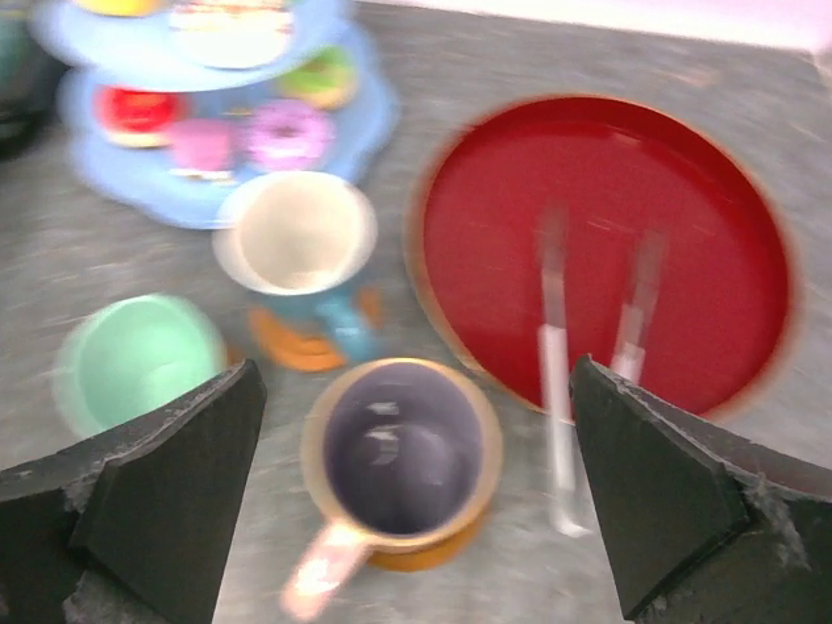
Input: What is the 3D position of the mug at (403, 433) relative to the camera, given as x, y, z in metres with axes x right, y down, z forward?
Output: [-0.010, 0.068, 0.313]
